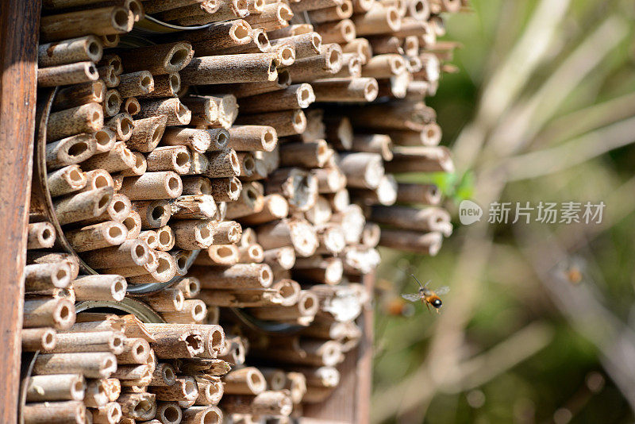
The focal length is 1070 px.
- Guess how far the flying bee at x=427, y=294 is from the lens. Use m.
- 0.477 m
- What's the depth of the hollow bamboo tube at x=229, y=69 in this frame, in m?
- 0.393 m
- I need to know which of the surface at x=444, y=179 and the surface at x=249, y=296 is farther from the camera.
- the surface at x=444, y=179
